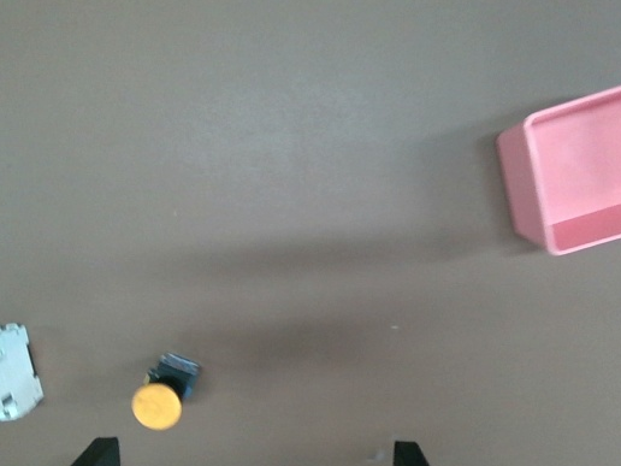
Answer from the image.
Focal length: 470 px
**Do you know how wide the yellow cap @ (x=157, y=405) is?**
Maybe 1.5 in.

